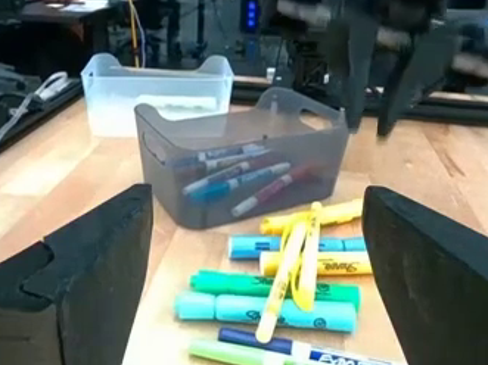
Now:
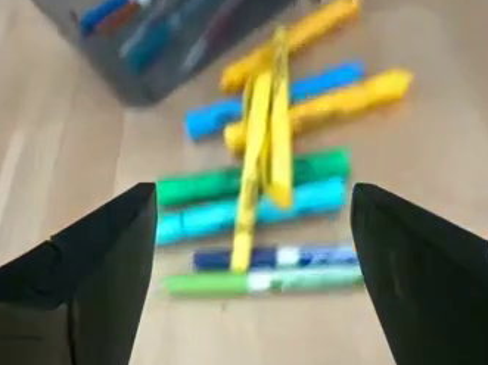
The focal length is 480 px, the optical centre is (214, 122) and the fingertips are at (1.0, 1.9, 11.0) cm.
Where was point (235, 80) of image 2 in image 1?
[275, 226]
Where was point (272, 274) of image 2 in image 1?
[286, 357]
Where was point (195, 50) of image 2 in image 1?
[247, 202]
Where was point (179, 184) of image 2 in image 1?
[215, 277]
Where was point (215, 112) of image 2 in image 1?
[256, 241]
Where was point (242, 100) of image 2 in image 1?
[280, 238]
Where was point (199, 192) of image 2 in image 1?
[233, 287]
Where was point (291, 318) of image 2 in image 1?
out of view
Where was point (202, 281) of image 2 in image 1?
[223, 349]
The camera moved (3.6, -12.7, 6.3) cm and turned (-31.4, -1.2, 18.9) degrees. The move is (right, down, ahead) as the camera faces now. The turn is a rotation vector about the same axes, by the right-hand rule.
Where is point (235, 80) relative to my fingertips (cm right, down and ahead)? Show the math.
Match in image 1: (275, 226)
Lens distortion: small
With the camera's turn undone = (275, 226) rotated by (31.4, 1.2, -18.9) degrees = (275, -69)
Shift in y = -69 - 80 = -149 px
Pixels from centre = -69 - 122 = -191 px
Depth = (focal length × move down - pixels from centre × move ahead) / shift = (480 × (-12.7) - (-191) × 6.3) / (-149) = (-6096 - (-1203.3)) / (-149) = -4892.7 / (-149) = 32.8 cm
Right of the camera = (x - centre x) × depth / focal length = (235 - 214) × 32.8 / 480 = 1.4 cm
Down from the camera = (y - centre y) × depth / focal length = (80 - 122) × 32.8 / 480 = -2.9 cm
From the fingertips = (right, down, depth) - fingertips = (1.4, -2.9, 32.8) - (1.0, 1.9, 11.0) = (0.4, -4.8, 21.8) cm
Between the fingers? no
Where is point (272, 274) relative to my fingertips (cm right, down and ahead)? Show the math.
Match in image 1: (286, 357)
Lens distortion: small
With the camera's turn undone = (286, 357) rotated by (31.4, 1.2, -18.9) degrees = (315, 48)
Shift in y = 48 - 274 = -226 px
Pixels from centre = 48 - 122 = -74 px
Depth = (focal length × move down - pixels from centre × move ahead) / shift = (480 × (-12.7) - (-74) × 6.3) / (-226) = (-6096 - (-466.2)) / (-226) = -5629.8 / (-226) = 24.9 cm
Right of the camera = (x - centre x) × depth / focal length = (272 - 214) × 24.9 / 480 = 3.0 cm
Down from the camera = (y - centre y) × depth / focal length = (274 - 122) × 24.9 / 480 = 7.9 cm
From the fingertips = (right, down, depth) - fingertips = (3.0, 7.9, 24.9) - (1.0, 1.9, 11.0) = (2.0, 6.0, 13.9) cm
Between the fingers? no
